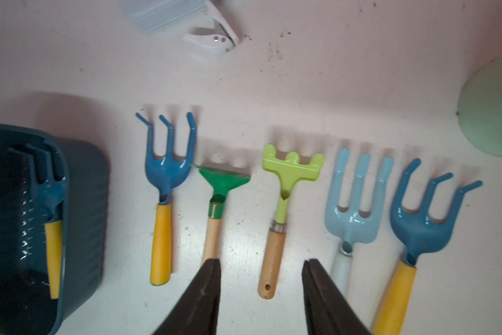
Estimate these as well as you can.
If the robot grabbed at the view's centre and missed the yellow handle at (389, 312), on which side of the yellow handle did that attempt land, left or right?
a. left
b. right
-> a
Should someone push the yellow handle rightward, as the camera sees it, to bring it within the gripper's reach?
a. no
b. yes
-> a
